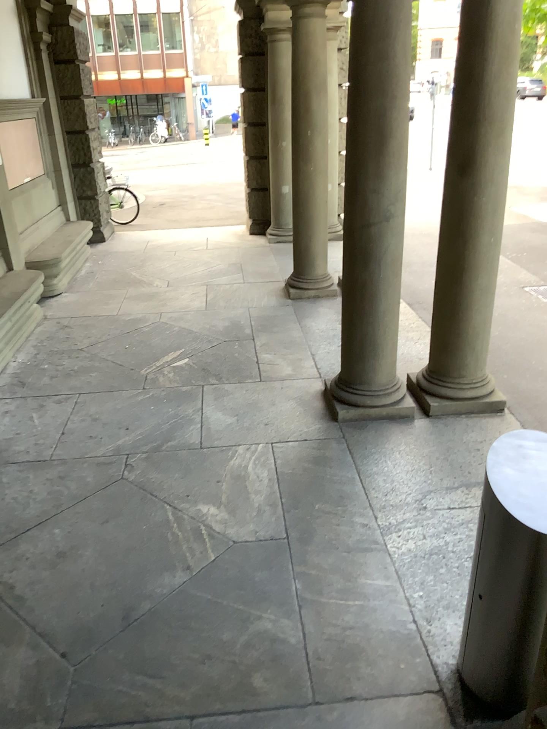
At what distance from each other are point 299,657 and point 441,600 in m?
0.74

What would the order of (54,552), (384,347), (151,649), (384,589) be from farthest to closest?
(384,347), (54,552), (384,589), (151,649)

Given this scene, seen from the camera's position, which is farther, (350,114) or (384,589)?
(350,114)

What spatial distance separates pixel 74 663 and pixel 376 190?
121 inches

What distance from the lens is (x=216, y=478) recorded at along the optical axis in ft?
12.6

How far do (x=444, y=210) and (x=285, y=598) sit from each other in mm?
2657

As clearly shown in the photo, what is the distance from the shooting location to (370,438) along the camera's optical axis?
4211 millimetres

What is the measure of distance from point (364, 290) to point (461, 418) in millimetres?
1232

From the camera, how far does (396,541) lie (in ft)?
10.6

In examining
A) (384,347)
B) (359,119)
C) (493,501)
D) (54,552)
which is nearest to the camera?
(493,501)

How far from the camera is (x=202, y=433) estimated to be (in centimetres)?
436

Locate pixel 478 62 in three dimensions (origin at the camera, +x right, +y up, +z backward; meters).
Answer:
(1.25, 1.78, -3.66)

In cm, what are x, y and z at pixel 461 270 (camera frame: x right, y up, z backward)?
(130, 59, -417)

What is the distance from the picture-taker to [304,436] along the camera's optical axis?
428 cm

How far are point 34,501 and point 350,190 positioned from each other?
9.06ft

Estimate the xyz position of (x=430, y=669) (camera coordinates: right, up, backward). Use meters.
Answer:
(0.65, -1.29, -2.50)

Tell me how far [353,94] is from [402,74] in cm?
31

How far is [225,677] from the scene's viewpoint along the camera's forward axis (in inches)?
97.8

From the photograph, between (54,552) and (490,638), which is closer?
(490,638)

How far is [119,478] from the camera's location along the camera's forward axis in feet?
12.6

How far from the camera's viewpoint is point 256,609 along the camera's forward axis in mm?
2824

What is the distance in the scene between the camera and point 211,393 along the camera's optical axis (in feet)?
16.1

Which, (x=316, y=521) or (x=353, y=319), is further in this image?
(x=353, y=319)
